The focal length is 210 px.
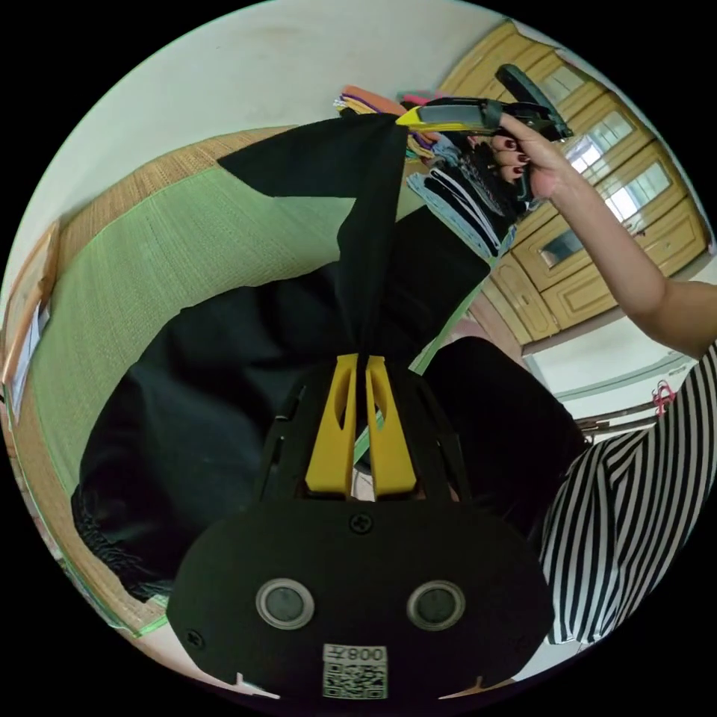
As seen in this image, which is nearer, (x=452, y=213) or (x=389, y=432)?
(x=389, y=432)

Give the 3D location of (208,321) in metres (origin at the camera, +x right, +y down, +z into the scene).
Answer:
(-0.199, -0.058, 0.229)

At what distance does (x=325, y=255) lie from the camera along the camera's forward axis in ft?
1.14

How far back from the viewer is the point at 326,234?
1.189 feet

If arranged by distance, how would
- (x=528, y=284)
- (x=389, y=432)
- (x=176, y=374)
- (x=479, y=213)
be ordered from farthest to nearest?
(x=528, y=284), (x=479, y=213), (x=176, y=374), (x=389, y=432)

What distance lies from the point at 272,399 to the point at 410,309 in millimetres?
280

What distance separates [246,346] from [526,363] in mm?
2044

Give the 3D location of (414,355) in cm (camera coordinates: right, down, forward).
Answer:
(9.1, -1.6, 34.7)

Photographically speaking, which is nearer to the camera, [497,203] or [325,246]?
[325,246]

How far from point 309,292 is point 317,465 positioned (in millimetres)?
280

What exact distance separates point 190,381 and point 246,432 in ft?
0.31

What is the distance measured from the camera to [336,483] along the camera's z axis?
0.06 m

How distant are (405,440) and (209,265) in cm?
37.9

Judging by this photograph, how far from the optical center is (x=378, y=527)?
0.05 meters

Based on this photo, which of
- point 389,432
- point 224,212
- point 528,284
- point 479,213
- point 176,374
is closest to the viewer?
point 389,432

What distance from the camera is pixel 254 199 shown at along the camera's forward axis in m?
0.32

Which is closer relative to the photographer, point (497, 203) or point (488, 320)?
point (497, 203)

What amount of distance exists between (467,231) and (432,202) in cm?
15.5

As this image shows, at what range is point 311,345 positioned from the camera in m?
0.28

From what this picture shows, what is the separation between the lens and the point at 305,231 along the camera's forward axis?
13.68 inches

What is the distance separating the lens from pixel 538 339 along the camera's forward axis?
1404 mm

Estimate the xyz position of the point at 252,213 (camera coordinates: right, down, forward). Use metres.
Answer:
(-0.213, -0.299, 0.317)

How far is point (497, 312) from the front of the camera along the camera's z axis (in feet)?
5.09
